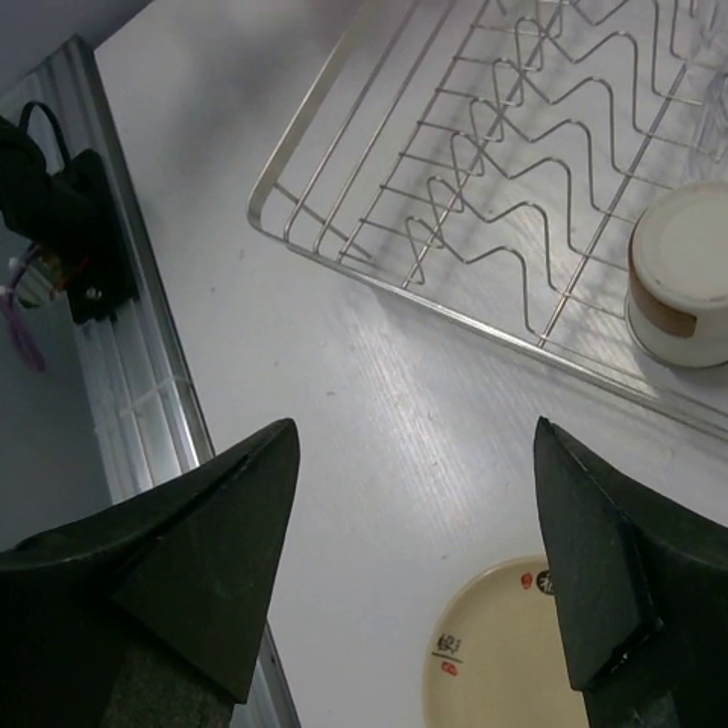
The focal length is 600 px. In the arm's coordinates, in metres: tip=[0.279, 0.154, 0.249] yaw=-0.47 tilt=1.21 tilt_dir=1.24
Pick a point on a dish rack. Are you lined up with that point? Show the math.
Dish rack: pixel (472, 158)
Going straight down, the gripper lands at: (566, 505)
Error right in the picture: about -0.053 m
Error up in the picture: about 0.259 m
Picture right, in the arm's axes = (cos(yaw), sin(yaw)) = (cos(-0.47), sin(-0.47)) = (0.892, -0.453)
Picture up, in the arm's axes = (-sin(yaw), cos(yaw)) = (0.453, 0.892)
Move = error right * picture right + error up * picture up = -0.053 * (0.892, -0.453) + 0.259 * (0.453, 0.892) = (0.070, 0.255) m
New position = tip + move = (0.279, 0.154) + (0.070, 0.255) = (0.349, 0.409) m
Length of the move = sqrt(0.070^2 + 0.255^2) = 0.264 m
Lined up (within 0.02 m)? 0.264 >= 0.02, so no
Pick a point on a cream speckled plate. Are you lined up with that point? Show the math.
Cream speckled plate: pixel (495, 674)
Going straight down, the gripper lands at: (566, 505)
Error right in the picture: about -0.047 m
Error up in the picture: about -0.096 m
Picture right, in the arm's axes = (cos(yaw), sin(yaw)) = (cos(-0.47), sin(-0.47)) = (0.892, -0.453)
Picture up, in the arm's axes = (-sin(yaw), cos(yaw)) = (0.453, 0.892)
Move = error right * picture right + error up * picture up = -0.047 * (0.892, -0.453) + (-0.096) * (0.453, 0.892) = (-0.085, -0.064) m
New position = tip + move = (0.279, 0.154) + (-0.085, -0.064) = (0.194, 0.090) m
Length of the move = sqrt((-0.085)^2 + (-0.064)^2) = 0.106 m
Lined up (within 0.02 m)? 0.106 >= 0.02, so no
